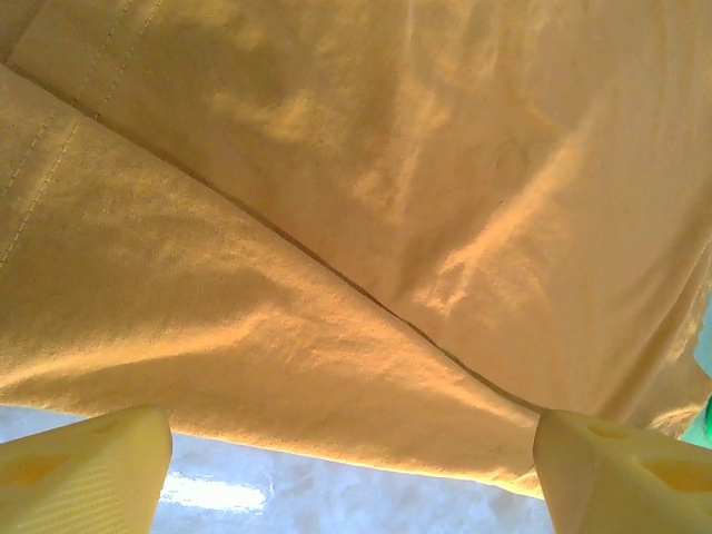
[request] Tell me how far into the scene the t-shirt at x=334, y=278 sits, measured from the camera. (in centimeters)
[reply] Estimated at 17.6 cm.
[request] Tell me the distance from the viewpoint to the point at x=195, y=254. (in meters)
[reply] Around 0.142 m.
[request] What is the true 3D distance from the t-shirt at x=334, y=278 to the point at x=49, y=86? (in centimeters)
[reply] Approximately 10.9 cm.
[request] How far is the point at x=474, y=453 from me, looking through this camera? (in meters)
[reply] Depth: 0.248 m.
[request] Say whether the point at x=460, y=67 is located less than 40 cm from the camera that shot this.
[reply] yes
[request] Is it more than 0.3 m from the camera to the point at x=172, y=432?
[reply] no
